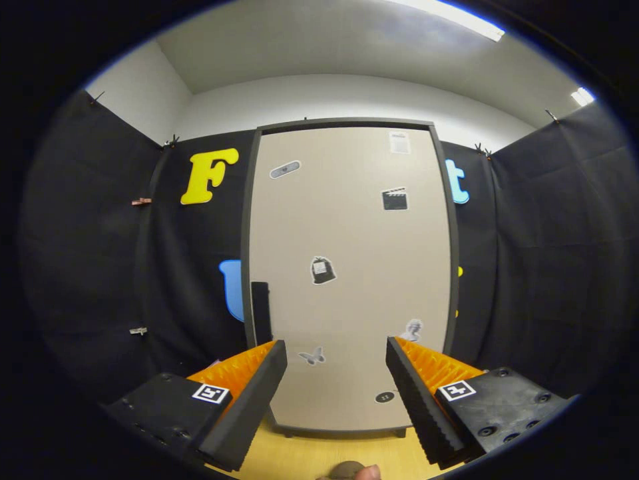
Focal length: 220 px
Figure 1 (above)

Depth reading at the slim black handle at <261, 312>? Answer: About 357 millimetres
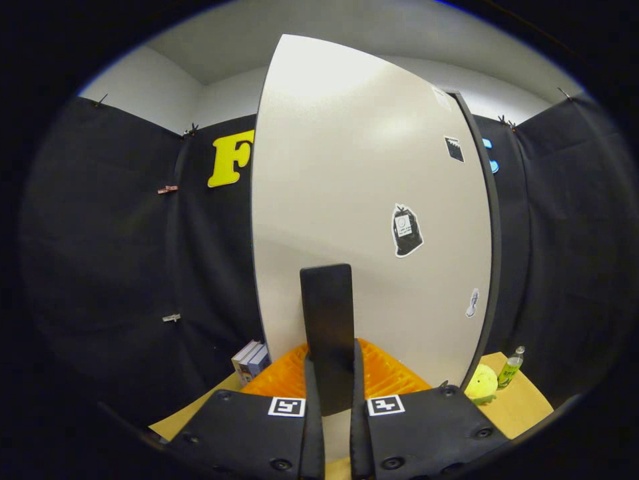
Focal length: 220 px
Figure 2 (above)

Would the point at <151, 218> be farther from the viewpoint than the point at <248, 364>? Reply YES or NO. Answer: YES
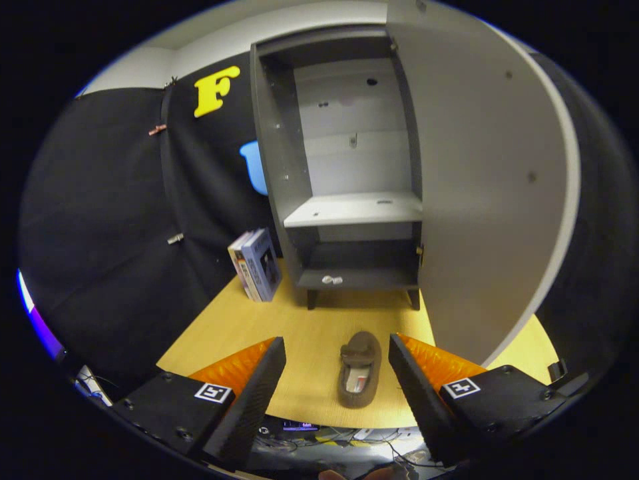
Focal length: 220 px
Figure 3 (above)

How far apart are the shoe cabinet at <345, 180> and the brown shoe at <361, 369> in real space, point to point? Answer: About 622 millimetres
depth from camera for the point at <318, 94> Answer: About 560 millimetres
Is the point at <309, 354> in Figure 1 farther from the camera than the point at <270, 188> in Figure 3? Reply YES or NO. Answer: NO
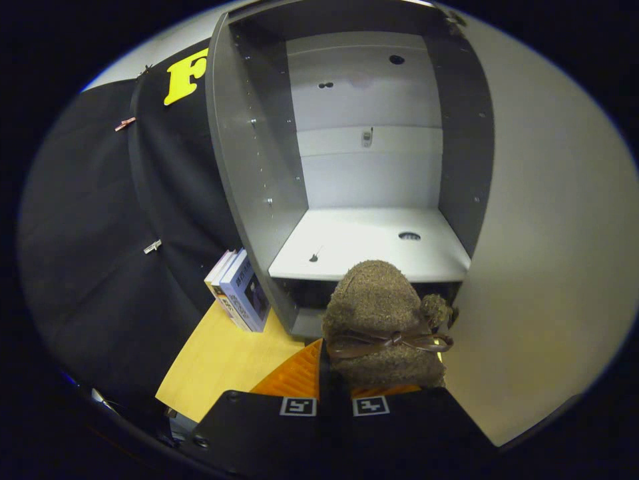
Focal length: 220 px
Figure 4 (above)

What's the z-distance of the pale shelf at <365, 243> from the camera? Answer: About 384 millimetres
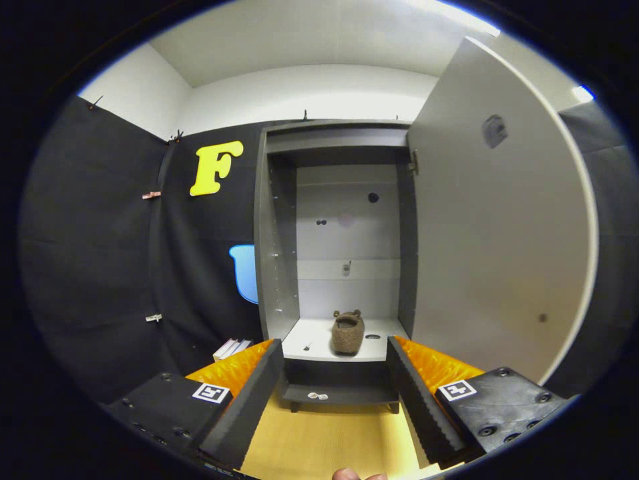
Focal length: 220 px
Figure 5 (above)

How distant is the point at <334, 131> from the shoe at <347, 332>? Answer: About 509 millimetres
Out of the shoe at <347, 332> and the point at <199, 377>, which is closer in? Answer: The point at <199, 377>
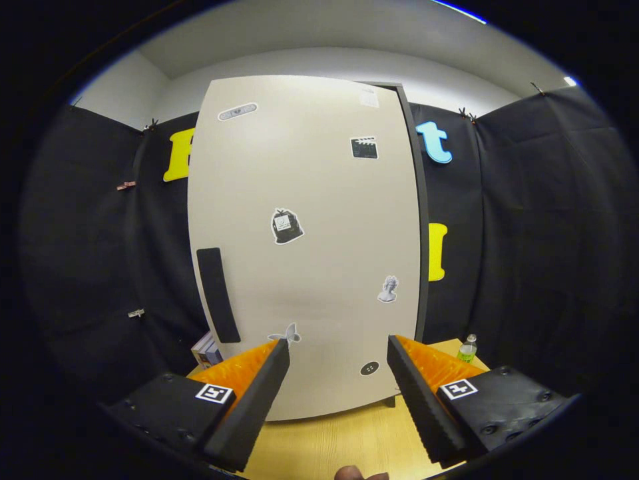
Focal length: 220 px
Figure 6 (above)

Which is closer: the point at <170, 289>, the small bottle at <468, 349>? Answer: The small bottle at <468, 349>
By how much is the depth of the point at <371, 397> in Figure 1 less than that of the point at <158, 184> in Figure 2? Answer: 455 millimetres
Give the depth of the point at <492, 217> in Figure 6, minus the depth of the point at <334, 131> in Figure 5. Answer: 367 millimetres
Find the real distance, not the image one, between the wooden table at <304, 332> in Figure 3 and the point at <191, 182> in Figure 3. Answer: About 892 millimetres
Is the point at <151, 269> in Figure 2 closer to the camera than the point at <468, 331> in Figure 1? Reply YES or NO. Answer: YES
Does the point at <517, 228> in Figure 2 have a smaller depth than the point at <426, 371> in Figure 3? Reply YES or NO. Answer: NO
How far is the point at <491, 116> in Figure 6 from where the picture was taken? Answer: About 672 millimetres
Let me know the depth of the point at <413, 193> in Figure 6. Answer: About 310 millimetres
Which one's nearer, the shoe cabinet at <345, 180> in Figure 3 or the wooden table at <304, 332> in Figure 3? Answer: The wooden table
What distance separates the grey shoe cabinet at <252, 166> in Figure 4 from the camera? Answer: About 295 millimetres
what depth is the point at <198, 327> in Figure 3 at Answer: About 618 millimetres
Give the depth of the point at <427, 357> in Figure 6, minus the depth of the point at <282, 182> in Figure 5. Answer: -463 millimetres
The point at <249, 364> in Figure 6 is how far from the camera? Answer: About 103 millimetres
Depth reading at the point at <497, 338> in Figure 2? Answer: About 698 millimetres
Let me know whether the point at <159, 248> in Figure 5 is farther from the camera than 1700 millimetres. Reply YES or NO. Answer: NO
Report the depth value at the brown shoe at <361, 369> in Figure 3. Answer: About 360 millimetres
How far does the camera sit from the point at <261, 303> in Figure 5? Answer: About 417 millimetres
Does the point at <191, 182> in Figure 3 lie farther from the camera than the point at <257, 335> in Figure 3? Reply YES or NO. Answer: YES
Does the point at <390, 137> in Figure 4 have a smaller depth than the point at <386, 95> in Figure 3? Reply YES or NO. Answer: YES
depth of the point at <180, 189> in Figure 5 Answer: About 886 millimetres
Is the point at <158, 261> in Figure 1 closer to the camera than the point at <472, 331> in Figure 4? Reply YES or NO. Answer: NO
